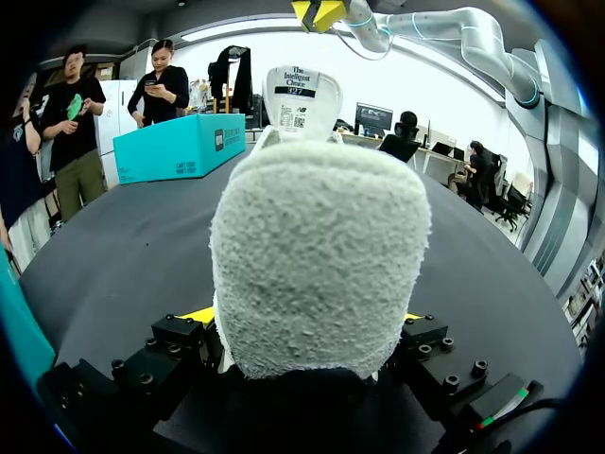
### Is the spot at x=329, y=63 more than 400 centimetres from where the picture was taken? (Y/N)
N

### How far does the spot at x=329, y=63 sit from the spot at x=252, y=106, in centimeters? Write numbers in words.
one hundred thirty-seven centimetres

### the depth at the spot at x=436, y=167, in centimeters? Write numbers in words.
two hundred eighty-five centimetres

### Tell me if the spot at x=464, y=154 is beyond 200 centimetres from the camera. (Y/N)
Y

### Looking at this photo, what's the depth of the spot at x=458, y=185, in centimeters? Write numbers in words.
two hundred thirty-four centimetres

### What's the distance from my viewpoint to the spot at x=428, y=312, in centimeters? Write numbers in words.
thirteen centimetres

### Out of the spot at x=190, y=299 and the spot at x=252, y=106, which one is the farther away?
the spot at x=252, y=106

### Taking depth into account, what's the distance between the spot at x=428, y=312 and the spot at x=436, y=167, in centimeters? Write numbers in words.
three hundred seventy-six centimetres

